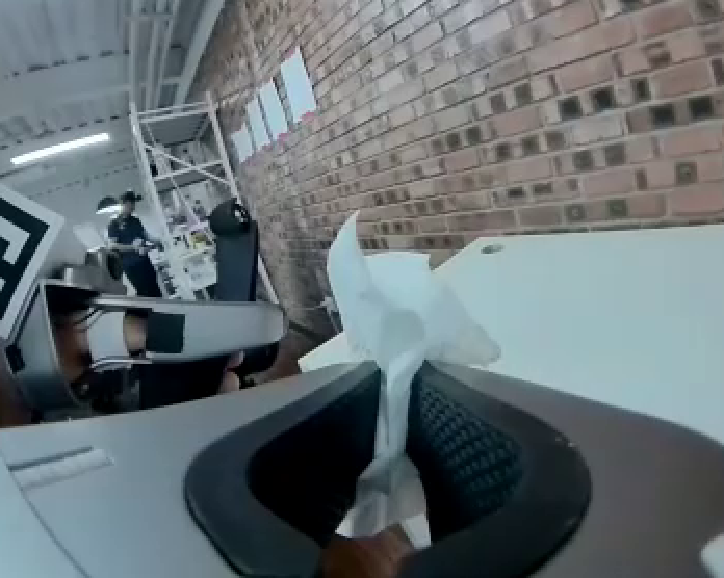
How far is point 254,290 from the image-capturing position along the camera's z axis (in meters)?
1.407

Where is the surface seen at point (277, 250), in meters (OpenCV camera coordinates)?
(-0.595, -0.257, 2.181)

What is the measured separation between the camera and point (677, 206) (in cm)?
43.8

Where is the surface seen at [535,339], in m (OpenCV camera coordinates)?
(0.231, 0.078, 0.396)

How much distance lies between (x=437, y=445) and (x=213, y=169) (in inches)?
106.24

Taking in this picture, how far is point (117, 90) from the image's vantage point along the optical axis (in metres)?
2.436

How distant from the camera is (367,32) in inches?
30.94

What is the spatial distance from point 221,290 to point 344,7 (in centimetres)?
141.1

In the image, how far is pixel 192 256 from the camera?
2433 mm

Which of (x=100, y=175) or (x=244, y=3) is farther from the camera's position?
(x=100, y=175)

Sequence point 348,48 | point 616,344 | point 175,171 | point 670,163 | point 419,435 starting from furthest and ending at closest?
point 175,171
point 348,48
point 670,163
point 616,344
point 419,435

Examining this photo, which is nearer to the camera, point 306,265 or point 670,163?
point 670,163

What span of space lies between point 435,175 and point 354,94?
1.441 ft

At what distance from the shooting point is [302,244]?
5.943ft

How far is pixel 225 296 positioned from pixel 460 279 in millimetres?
1274

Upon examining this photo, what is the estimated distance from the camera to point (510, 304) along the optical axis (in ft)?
1.620

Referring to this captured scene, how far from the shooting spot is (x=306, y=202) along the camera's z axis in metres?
1.563

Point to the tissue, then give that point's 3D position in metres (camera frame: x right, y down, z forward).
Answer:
[394,317], at (0.011, 0.010, 0.112)

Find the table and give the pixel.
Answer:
(702, 331)
